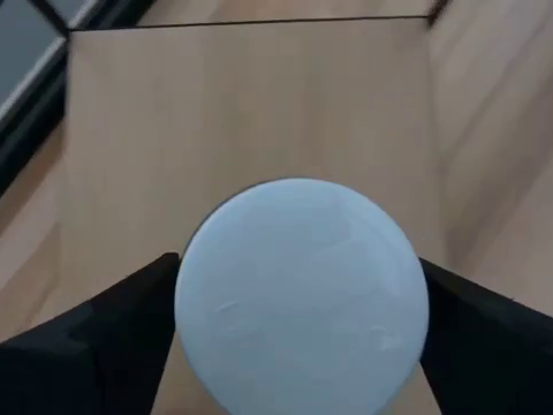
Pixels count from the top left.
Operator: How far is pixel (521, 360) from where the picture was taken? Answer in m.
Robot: 0.064 metres.
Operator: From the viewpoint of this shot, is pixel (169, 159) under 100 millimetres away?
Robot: No.
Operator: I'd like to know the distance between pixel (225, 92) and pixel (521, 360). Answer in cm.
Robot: 17.3 centimetres.
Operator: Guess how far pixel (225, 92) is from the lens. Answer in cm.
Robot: 19.7 centimetres.
